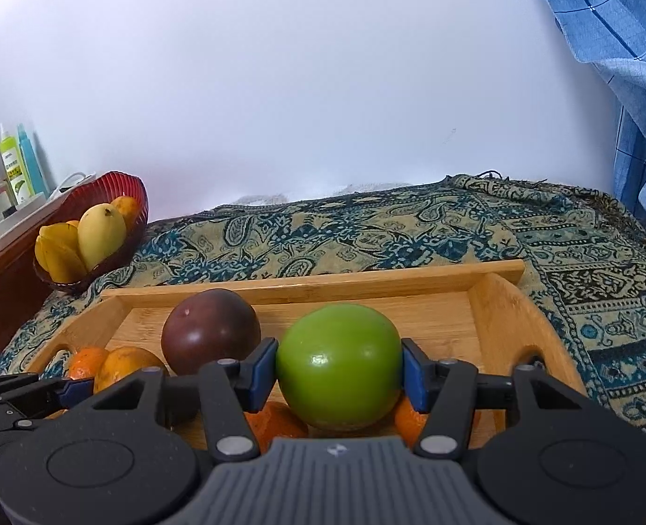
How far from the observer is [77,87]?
0.529m

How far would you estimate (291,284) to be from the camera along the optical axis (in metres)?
0.255

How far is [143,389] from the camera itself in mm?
75

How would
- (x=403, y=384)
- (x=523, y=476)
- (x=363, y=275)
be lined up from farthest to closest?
(x=363, y=275) > (x=403, y=384) > (x=523, y=476)

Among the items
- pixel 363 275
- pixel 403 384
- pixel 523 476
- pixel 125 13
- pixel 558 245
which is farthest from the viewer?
pixel 125 13

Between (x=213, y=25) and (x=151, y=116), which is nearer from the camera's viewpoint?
(x=213, y=25)

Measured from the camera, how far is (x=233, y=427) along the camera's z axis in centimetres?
6.5

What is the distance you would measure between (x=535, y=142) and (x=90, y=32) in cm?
85.1

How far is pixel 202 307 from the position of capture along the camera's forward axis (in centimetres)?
19.9

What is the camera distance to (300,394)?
0.117 meters

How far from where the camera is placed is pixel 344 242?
0.348 m

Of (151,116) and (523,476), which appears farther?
(151,116)

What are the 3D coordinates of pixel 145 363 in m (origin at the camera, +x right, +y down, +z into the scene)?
(-0.098, 0.055, 0.170)

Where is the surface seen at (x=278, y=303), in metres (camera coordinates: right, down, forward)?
(-0.034, 0.031, 0.260)

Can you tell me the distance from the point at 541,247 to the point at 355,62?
0.373 metres

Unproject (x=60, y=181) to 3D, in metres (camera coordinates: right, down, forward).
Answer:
(-0.641, -0.195, 0.655)

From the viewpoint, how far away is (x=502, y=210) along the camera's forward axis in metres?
0.353

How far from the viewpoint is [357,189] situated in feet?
1.778

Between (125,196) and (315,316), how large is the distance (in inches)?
18.70

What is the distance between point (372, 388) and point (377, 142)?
470 mm

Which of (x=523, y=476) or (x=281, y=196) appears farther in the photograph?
(x=281, y=196)

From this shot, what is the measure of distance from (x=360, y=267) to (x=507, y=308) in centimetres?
14.3

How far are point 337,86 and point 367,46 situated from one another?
0.257ft
